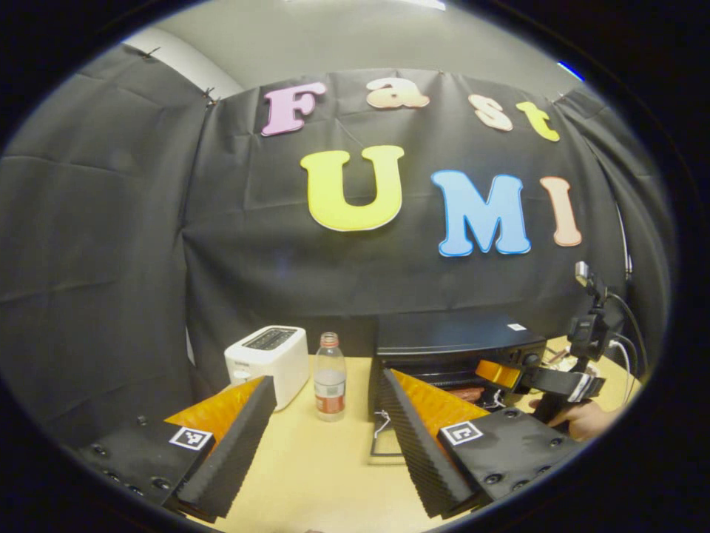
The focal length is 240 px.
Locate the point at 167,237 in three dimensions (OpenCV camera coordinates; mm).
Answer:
(-644, -119, 627)

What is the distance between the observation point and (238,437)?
0.064 m

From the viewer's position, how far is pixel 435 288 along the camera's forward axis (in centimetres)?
73.7

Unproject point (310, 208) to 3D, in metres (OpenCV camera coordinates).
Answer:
(-0.144, -0.220, 0.753)

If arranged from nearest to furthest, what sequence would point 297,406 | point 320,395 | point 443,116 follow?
point 320,395 → point 297,406 → point 443,116

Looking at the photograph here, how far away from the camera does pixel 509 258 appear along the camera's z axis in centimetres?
70.9

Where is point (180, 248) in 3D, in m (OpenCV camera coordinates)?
(-0.646, -0.082, 0.704)

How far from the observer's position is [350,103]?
77.7 centimetres

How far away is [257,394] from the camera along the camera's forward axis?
10.5 centimetres

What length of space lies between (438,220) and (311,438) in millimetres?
770

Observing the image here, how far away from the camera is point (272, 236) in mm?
757

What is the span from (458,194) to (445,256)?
9.82 inches

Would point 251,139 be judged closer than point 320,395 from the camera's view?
No

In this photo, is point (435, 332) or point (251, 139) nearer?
point (435, 332)

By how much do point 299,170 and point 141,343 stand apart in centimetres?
86.7

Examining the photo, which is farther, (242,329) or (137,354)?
(242,329)

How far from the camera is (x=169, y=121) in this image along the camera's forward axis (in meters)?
0.586

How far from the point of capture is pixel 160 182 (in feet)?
1.943

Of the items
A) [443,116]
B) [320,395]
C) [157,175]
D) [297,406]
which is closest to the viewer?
[320,395]

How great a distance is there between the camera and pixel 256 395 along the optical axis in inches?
4.09

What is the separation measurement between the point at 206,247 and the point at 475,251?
955 millimetres

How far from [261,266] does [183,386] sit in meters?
0.605

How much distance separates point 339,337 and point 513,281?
660 mm
